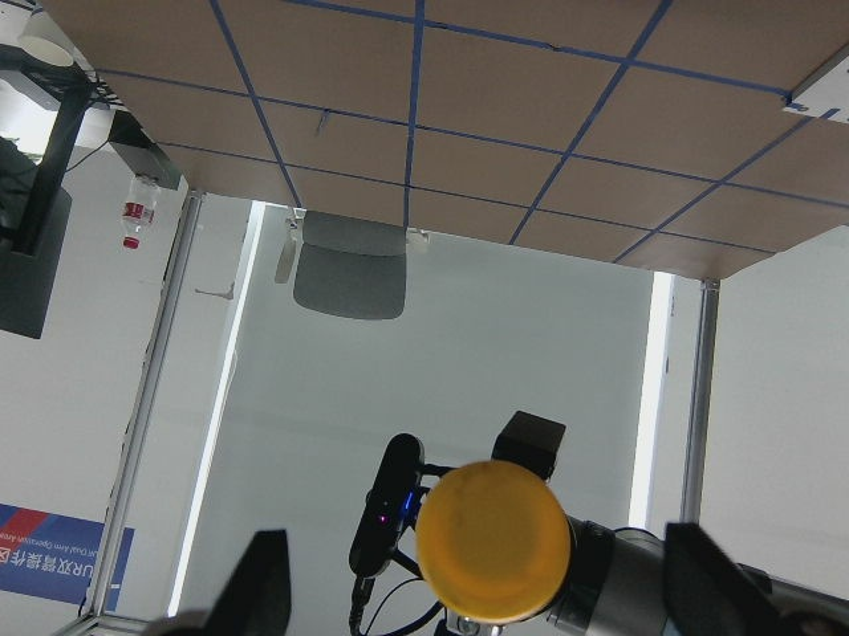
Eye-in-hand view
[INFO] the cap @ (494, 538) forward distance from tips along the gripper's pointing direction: 5.3 cm
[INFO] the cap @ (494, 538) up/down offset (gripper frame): 2.5 cm down
